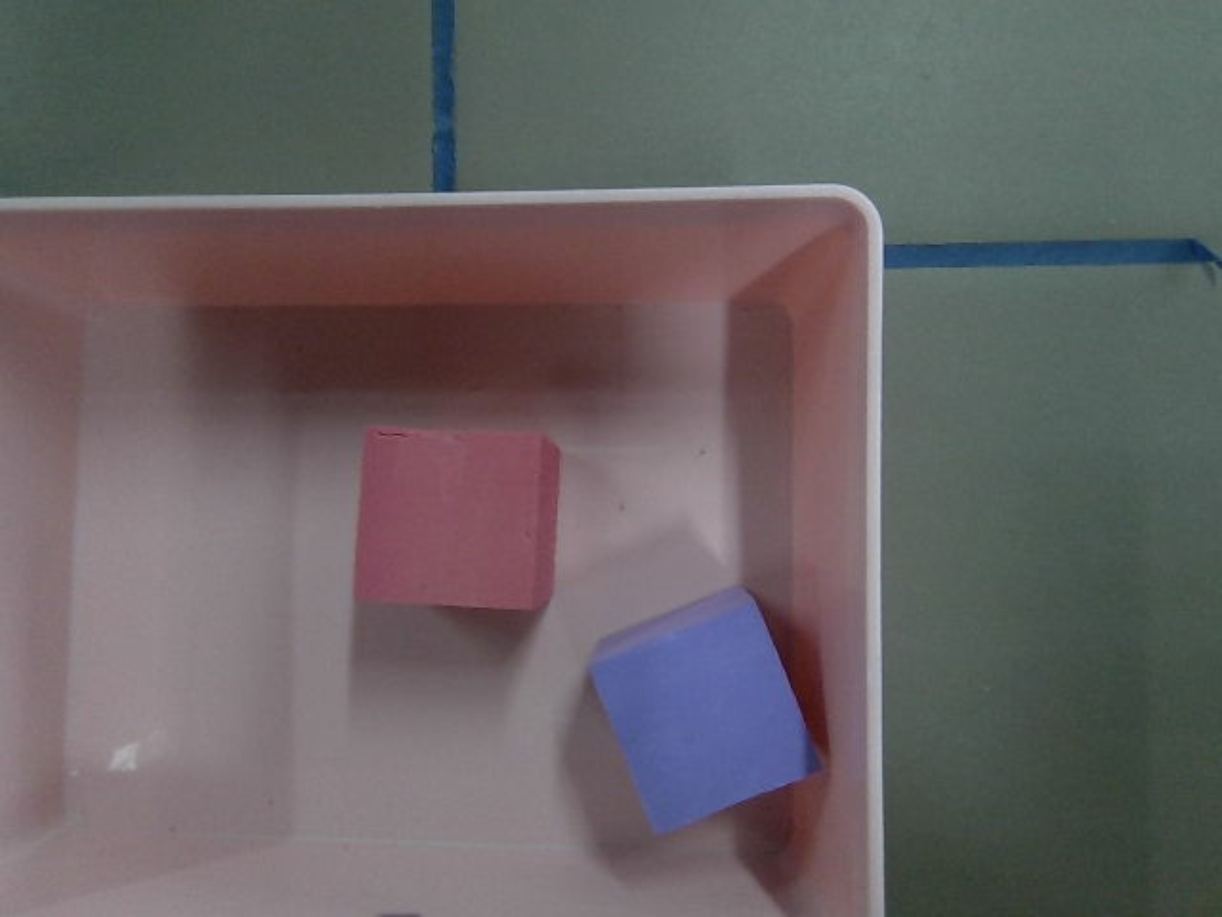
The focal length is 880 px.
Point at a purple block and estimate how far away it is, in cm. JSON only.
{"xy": [694, 686], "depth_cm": 29.9}
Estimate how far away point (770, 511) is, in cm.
35.9
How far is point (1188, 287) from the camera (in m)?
0.357
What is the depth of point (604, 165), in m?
0.374
